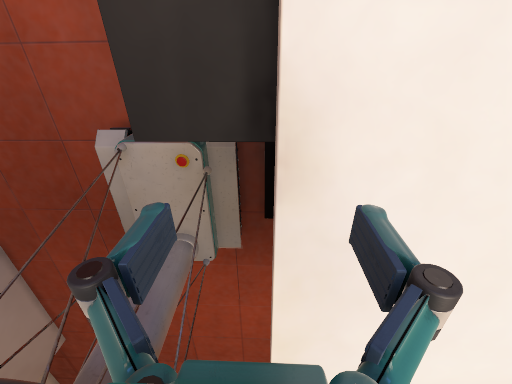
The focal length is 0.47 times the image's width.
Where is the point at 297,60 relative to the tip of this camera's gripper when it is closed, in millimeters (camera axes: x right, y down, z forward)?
(23, -100, 23)

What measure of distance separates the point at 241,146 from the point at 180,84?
0.57 meters

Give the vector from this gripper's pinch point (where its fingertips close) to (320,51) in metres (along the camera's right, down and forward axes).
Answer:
(0.037, -0.104, 0.020)

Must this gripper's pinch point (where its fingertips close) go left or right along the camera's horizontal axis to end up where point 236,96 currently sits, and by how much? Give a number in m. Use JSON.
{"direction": "left", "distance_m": 0.039}

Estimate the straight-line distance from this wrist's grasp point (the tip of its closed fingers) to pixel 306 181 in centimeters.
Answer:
8.0

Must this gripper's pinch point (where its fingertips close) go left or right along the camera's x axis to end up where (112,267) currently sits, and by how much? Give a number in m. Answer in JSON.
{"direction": "left", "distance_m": 0.056}

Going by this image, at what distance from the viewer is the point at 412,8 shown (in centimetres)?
14.3

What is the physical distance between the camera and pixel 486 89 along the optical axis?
0.530 feet

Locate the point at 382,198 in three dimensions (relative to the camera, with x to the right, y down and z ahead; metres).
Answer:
(0.105, 0.005, 0.206)

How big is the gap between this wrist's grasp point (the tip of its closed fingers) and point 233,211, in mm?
865

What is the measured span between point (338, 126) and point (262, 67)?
0.31 metres

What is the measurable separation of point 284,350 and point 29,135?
1.29 metres

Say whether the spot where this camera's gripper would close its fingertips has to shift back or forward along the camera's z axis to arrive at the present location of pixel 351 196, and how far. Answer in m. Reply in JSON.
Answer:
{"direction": "forward", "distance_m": 0.071}

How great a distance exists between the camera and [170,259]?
0.87 m

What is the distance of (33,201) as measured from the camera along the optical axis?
3.954 ft

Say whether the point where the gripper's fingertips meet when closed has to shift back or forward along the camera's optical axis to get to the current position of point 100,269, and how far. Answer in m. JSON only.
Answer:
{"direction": "back", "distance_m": 0.046}

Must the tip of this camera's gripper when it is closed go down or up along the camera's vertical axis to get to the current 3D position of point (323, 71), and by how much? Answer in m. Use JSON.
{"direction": "up", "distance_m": 0.094}

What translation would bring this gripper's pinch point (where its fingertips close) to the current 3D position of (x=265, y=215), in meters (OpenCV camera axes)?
(0.040, 0.090, 0.988)

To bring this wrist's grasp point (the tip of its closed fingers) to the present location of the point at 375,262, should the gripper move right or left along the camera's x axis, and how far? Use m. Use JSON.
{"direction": "right", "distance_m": 0.047}

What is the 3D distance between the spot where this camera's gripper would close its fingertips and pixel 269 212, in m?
0.98
